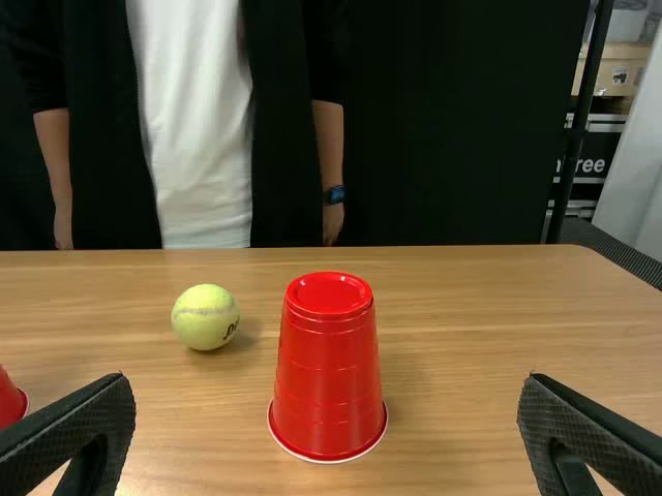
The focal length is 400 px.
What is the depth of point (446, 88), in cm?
75.0
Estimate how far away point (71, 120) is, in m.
0.591
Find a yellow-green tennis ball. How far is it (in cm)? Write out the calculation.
Position in the image: (205, 312)
Endpoints: (171, 317), (239, 317)
Size in pixels = 239 - 171 = 68 px
True size ~ 6.3 cm
Distance from the camera = focal length * true size / size in pixels = 400 * 6.3 / 68 = 37.1 cm
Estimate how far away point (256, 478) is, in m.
0.273
